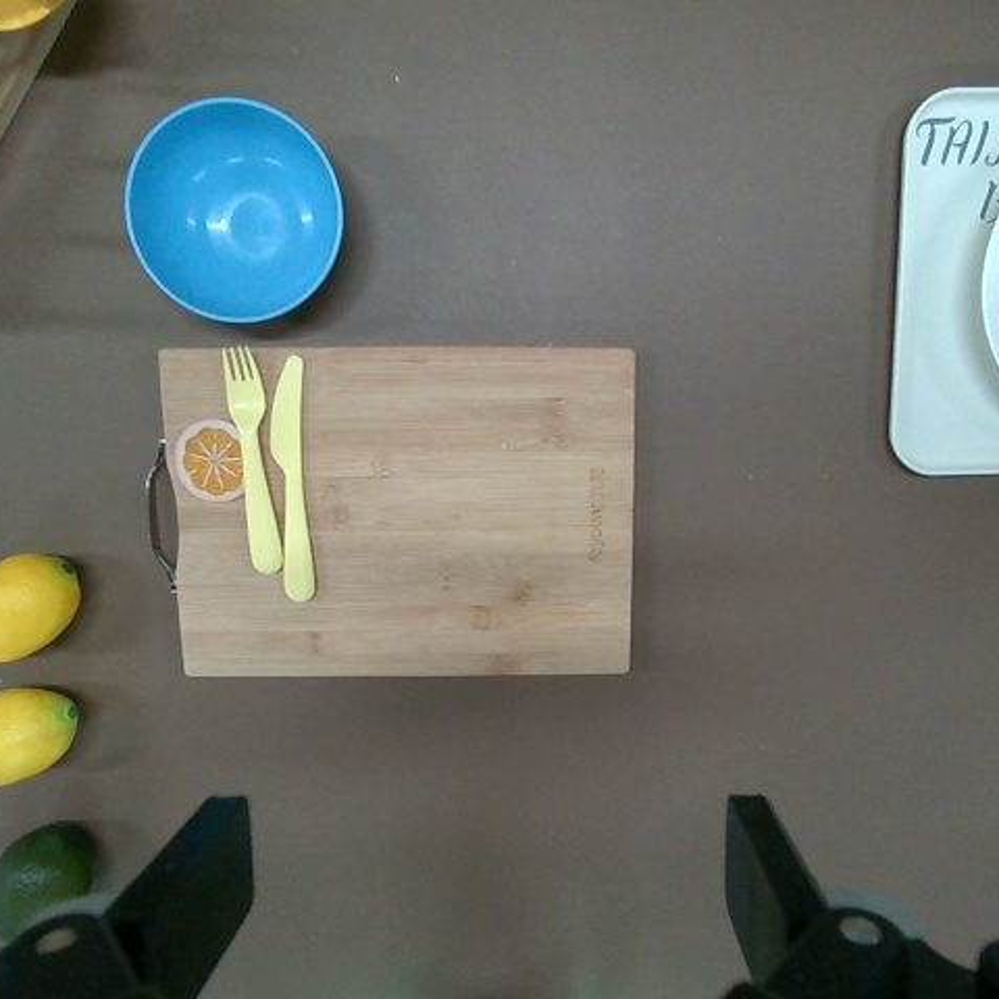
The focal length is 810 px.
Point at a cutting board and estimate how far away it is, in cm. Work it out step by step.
Location: (467, 469)
Edges: (177, 511), (631, 511)
Apparent span = 631 - 177 = 454 px
True span ≈ 32.2 cm
Distance = focal length * true span / apparent span = 810 * 32.2 / 454 = 57.4 cm
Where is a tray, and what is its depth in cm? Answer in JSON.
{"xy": [972, 136], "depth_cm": 55.2}
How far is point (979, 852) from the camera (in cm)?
64.8
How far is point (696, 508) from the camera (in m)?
0.59
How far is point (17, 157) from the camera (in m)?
0.54
